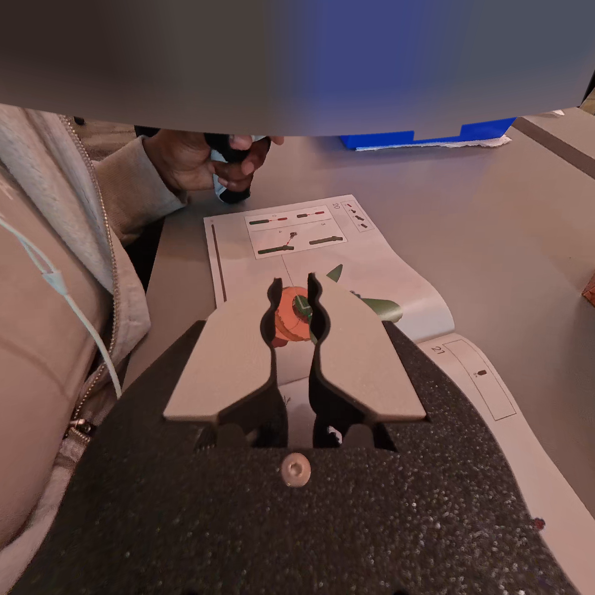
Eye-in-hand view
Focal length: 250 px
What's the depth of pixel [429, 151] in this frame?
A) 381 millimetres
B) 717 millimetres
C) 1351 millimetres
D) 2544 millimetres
A)
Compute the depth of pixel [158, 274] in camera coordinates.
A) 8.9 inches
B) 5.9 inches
A)
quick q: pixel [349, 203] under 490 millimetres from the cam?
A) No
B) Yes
B)
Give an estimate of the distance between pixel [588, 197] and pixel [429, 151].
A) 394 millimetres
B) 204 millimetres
B)
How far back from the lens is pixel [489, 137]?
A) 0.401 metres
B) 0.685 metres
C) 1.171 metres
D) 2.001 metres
A)
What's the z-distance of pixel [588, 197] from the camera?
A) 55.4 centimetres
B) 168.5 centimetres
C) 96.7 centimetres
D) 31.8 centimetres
D)
